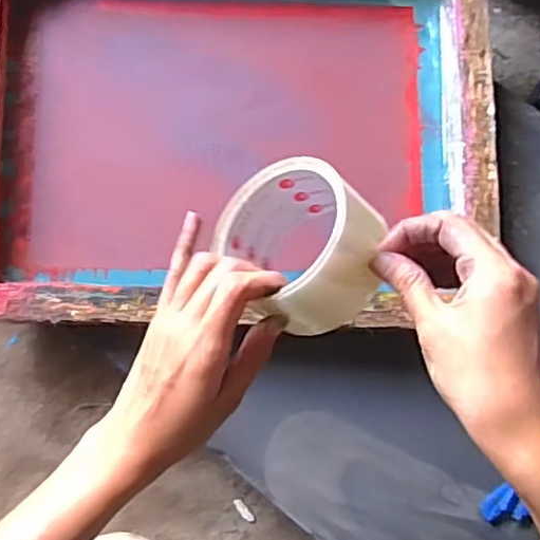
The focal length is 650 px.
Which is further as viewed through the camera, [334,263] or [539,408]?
[334,263]

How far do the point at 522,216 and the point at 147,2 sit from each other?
389mm

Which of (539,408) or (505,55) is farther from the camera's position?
(505,55)

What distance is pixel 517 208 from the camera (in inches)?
23.36

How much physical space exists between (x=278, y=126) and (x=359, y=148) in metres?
0.07

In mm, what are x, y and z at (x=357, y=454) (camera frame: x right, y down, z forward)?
(72, 153, 538)

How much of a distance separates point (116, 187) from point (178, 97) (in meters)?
0.10

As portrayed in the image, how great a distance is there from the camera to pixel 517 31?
0.70m

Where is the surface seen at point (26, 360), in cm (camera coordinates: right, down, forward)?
(-22.5, 8.4, 58.4)

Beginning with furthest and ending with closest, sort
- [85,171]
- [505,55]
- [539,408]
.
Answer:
[505,55] > [85,171] > [539,408]

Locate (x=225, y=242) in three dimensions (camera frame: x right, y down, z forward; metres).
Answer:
(-0.026, -0.016, 0.380)

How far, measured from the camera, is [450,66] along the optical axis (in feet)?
2.01

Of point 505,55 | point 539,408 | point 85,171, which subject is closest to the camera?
point 539,408

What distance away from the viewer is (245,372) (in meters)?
0.35

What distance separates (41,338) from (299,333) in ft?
1.01

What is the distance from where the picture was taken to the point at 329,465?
53.4 centimetres

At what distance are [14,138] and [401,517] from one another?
0.47m

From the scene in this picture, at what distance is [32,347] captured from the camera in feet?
1.92

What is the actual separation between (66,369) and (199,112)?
0.866 feet

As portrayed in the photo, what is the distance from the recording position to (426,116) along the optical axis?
60.3cm

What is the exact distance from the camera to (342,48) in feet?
2.00

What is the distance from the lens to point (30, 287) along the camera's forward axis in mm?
526

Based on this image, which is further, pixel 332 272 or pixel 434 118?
pixel 434 118
